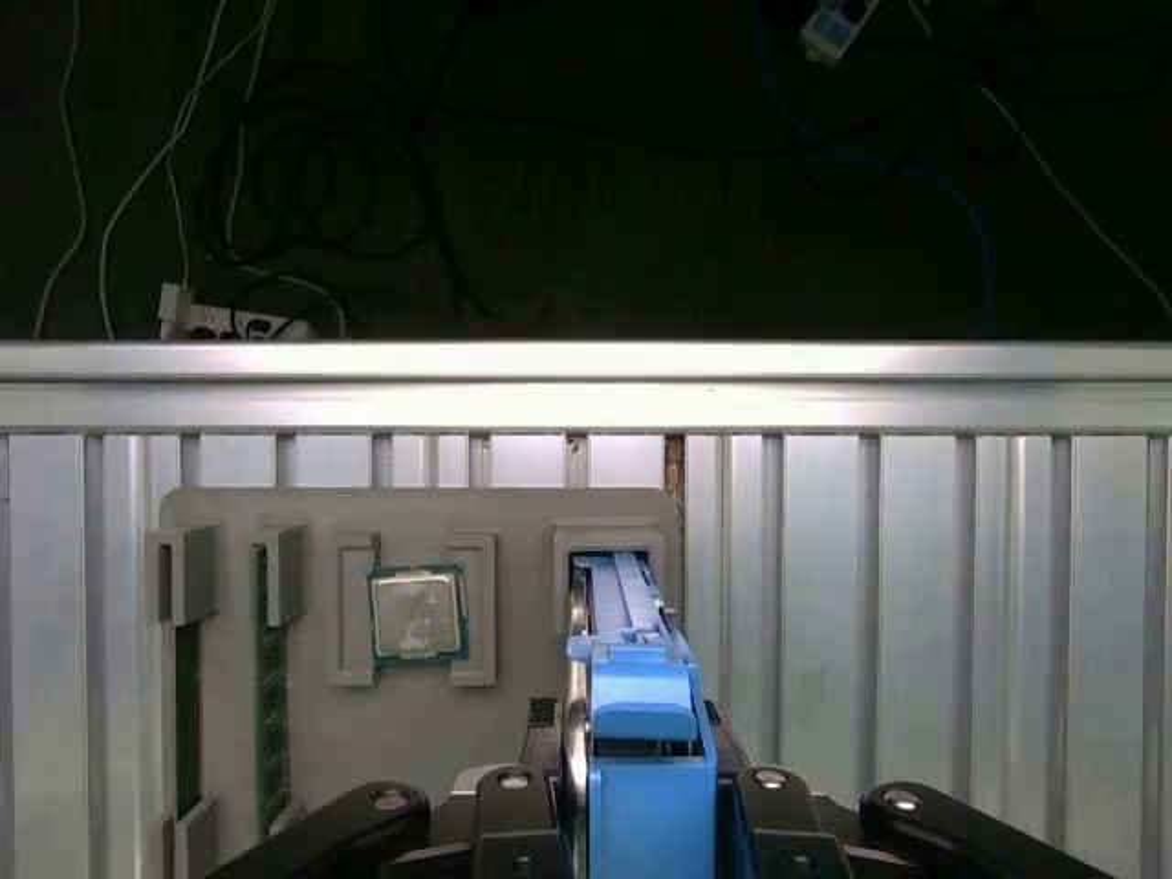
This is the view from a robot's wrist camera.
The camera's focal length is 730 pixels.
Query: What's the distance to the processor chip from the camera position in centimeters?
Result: 27.5 centimetres
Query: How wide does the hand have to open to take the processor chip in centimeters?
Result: 3.5 centimetres
